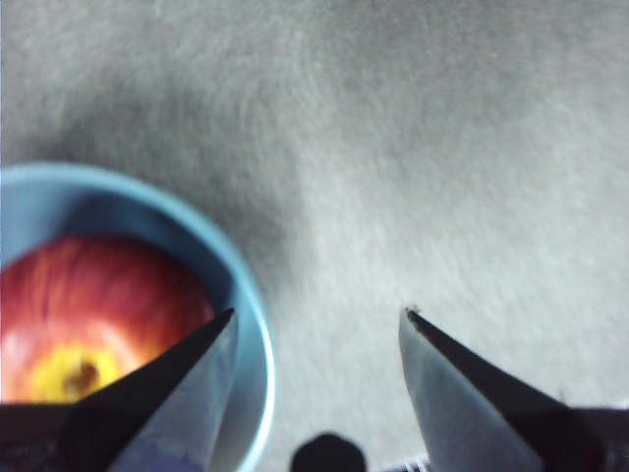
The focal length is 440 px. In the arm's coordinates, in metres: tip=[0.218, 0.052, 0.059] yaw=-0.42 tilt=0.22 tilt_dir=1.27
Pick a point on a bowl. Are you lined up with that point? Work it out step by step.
Bowl: at (250, 324)
Going straight down, the gripper lands at: (325, 276)
Gap right in the picture ≈ -0.026 m
Gap up in the picture ≈ -0.010 m
Picture right, in the arm's axes = (cos(yaw), sin(yaw)) = (cos(-0.42), sin(-0.42)) = (0.913, -0.408)
Picture up, in the arm's axes = (-sin(yaw), cos(yaw)) = (0.408, 0.913)
Move = gap right * picture right + gap up * picture up = -0.026 * (0.913, -0.408) + (-0.010) * (0.408, 0.913) = (-0.028, 0.001) m
Target = tip + move = (0.218, 0.052) + (-0.028, 0.001) = (0.190, 0.053) m
Distance to move = sqrt((-0.028)^2 + 0.001^2) = 0.028 m
Lined up (within 0.02 m)? 0.028 >= 0.02, so no
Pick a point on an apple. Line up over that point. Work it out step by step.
Apple: at (89, 314)
Going straight down, the gripper lands at: (325, 276)
Gap right in the picture ≈ -0.064 m
Gap up in the picture ≈ 0.004 m
Picture right, in the arm's axes = (cos(yaw), sin(yaw)) = (cos(-0.42), sin(-0.42)) = (0.913, -0.408)
Picture up, in the arm's axes = (-sin(yaw), cos(yaw)) = (0.408, 0.913)
Move = gap right * picture right + gap up * picture up = -0.064 * (0.913, -0.408) + 0.004 * (0.408, 0.913) = (-0.057, 0.030) m
Target = tip + move = (0.218, 0.052) + (-0.057, 0.030) = (0.161, 0.082) m
Distance to move = sqrt((-0.057)^2 + 0.030^2) = 0.064 m
Already lined up (within 0.02 m)? 0.064 >= 0.02, so no
